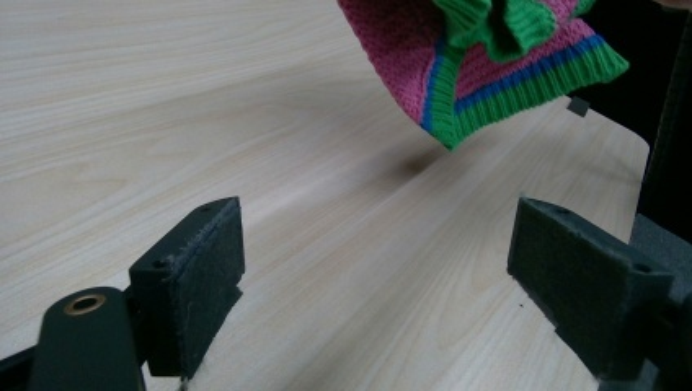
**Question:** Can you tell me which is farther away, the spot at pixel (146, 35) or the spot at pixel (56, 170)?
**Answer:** spot at pixel (146, 35)

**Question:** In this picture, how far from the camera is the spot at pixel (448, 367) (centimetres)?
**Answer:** 15.6

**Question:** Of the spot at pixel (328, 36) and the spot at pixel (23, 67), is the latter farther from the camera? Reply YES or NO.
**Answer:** NO.

